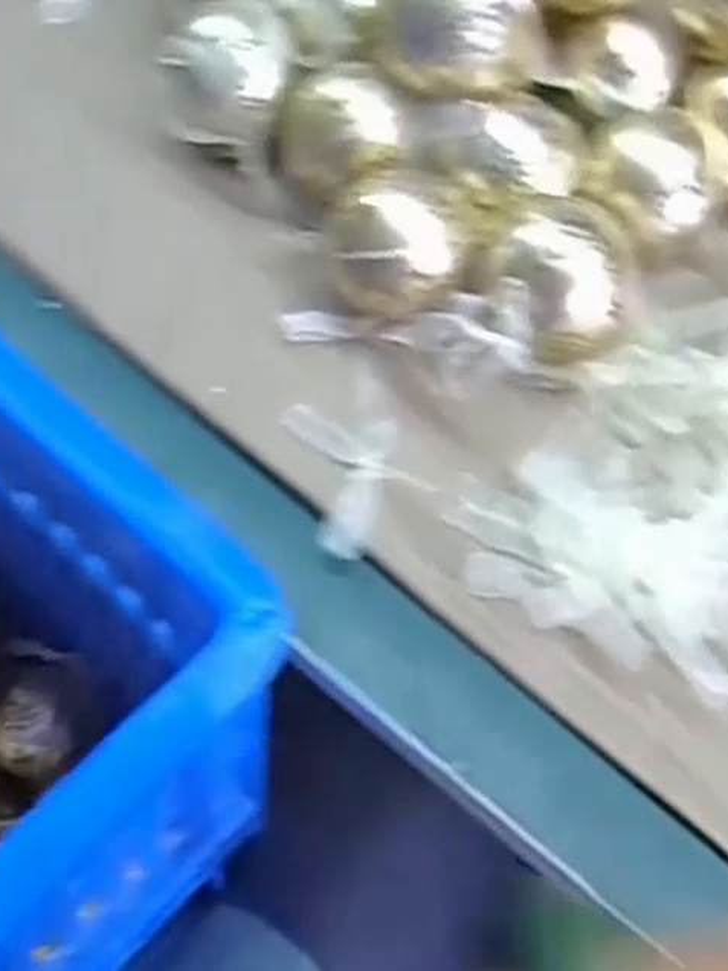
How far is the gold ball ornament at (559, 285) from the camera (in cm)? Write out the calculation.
Endpoints: (557, 197), (557, 366)
Actual size ≈ 6.0 cm
Size in pixels = 366 - 197 = 169 px
Focal length ≈ 1160 px
Distance from the camera = focal length * actual size / size in pixels = 1160 * 6.0 / 169 = 41.2 cm
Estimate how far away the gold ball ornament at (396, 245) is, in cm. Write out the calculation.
Endpoints: (395, 171), (395, 320)
Actual size ≈ 5.4 cm
Size in pixels = 320 - 171 = 149 px
Distance from the camera = focal length * actual size / size in pixels = 1160 * 5.4 / 149 = 42.0 cm
